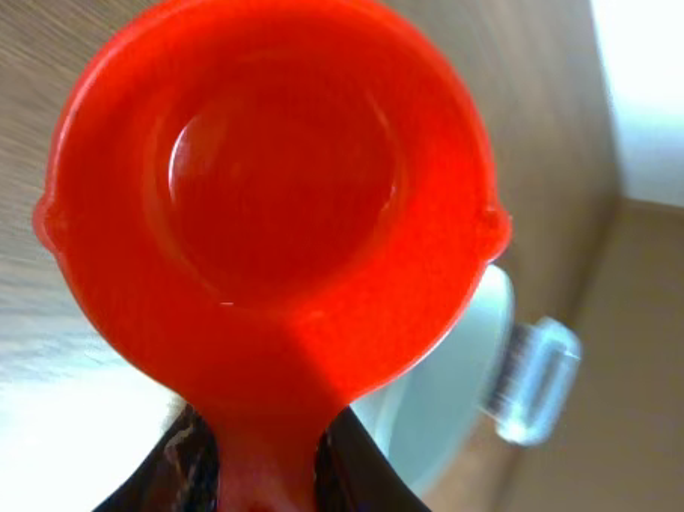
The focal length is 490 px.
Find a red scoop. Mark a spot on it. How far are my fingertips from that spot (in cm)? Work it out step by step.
Where the fingertips would meet: pixel (273, 414), depth: about 9.5 cm
Red scoop: pixel (271, 220), depth: about 9.4 cm
Forward = object depth - fingertip depth = 9.4 - 9.5 = -0.1 cm
Right of the fingertips: about 0.0 cm
Down from the fingertips: about -3.8 cm
Distance = sqrt(forward^2 + right^2 + down^2) = sqrt((-0.1)^2 + 0.0^2 + (-3.8)^2) = 3.8 cm
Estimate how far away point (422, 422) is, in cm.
28.0
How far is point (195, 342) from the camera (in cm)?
9.0
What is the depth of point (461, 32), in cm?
30.7
